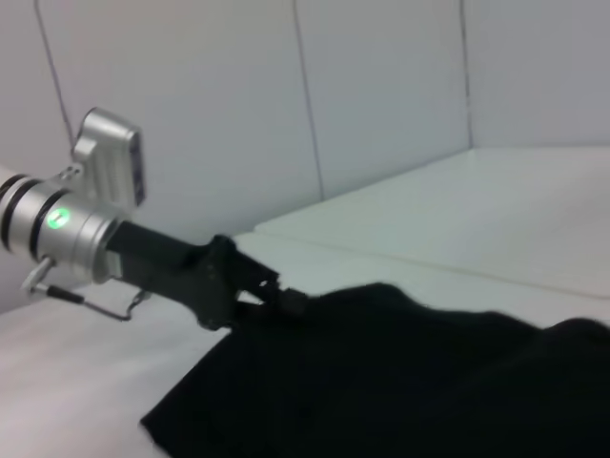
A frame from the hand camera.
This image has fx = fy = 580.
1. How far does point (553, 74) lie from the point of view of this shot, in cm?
108.1
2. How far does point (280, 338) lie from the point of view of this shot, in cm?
43.1
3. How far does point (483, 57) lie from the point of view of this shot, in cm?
117.8
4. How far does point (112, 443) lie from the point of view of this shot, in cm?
40.1
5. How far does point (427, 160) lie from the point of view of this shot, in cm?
120.7
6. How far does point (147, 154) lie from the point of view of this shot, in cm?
86.8
